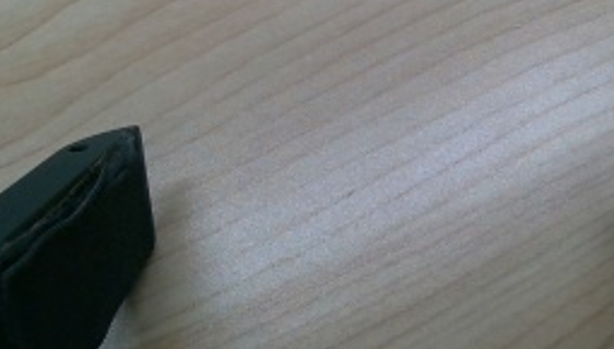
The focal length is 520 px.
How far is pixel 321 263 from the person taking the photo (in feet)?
0.32

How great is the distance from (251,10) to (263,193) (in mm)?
44

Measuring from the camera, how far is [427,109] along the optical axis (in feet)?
0.34

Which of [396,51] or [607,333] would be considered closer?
[607,333]

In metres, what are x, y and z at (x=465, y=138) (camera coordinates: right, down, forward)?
(0.032, -0.007, 0.102)

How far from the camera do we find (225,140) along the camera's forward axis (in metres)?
0.11

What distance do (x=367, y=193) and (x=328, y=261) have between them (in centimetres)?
1.5

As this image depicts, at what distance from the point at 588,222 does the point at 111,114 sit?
97 millimetres

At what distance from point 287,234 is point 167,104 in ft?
0.12

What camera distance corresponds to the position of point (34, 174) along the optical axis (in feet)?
0.24

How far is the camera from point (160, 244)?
0.10 meters

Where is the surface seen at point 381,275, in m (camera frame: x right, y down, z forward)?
(0.014, 0.018, 0.094)

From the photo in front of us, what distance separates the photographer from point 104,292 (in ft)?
0.25

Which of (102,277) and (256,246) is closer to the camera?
(102,277)

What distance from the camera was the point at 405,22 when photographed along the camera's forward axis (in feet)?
0.37

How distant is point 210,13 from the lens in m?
0.12

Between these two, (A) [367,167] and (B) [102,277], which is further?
(A) [367,167]

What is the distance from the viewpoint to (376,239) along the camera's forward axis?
0.317 ft

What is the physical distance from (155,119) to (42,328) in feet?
0.17

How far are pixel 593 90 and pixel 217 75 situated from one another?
0.260 ft

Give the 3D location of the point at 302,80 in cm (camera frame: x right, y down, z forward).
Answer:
(-0.1, -2.0, 11.0)
